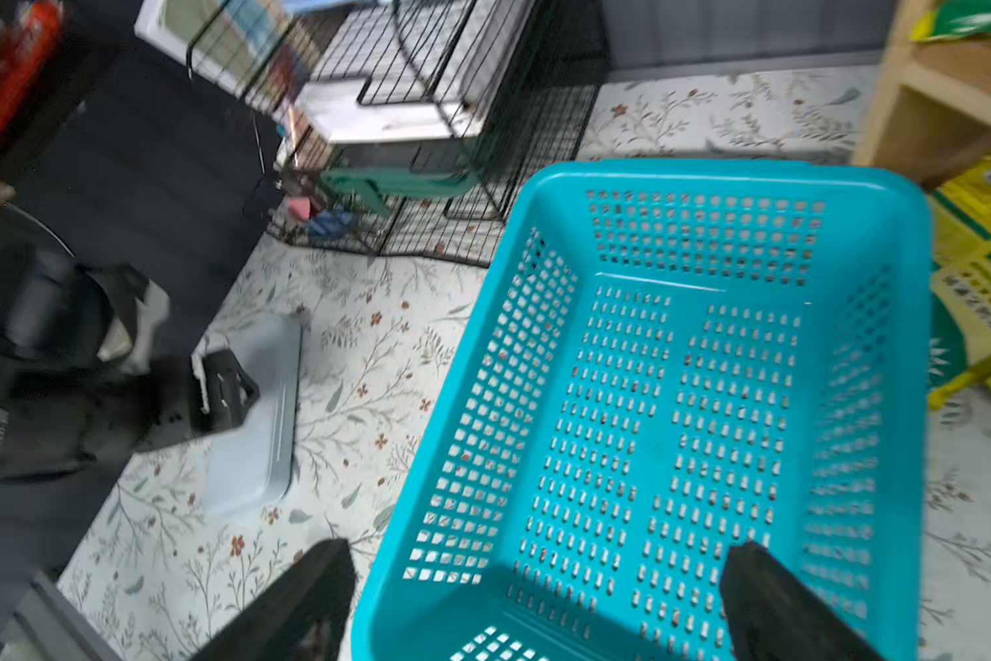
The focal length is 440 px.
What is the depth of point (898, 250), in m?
0.244
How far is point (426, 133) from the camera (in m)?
0.357
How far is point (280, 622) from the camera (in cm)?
6.9
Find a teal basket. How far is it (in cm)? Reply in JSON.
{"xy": [681, 404], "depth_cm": 34.6}
